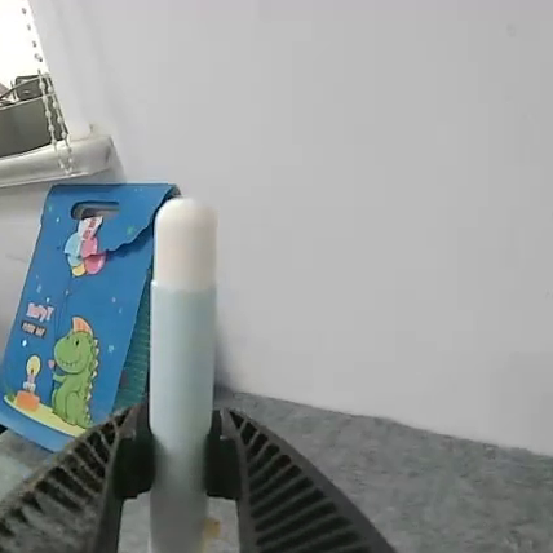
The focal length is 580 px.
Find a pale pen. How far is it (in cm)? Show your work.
Position in the image: (181, 336)
Endpoints: (149, 408), (212, 409)
Size in pixels = sqrt((212 - 149)^2 + (409 - 408)^2) = 63 px
Real size: about 1.2 cm
Distance = focal length * real size / size in pixels = 580 * 1.2 / 63 = 11.0 cm
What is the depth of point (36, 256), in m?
0.64
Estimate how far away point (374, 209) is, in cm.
43.0
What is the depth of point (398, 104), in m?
0.39
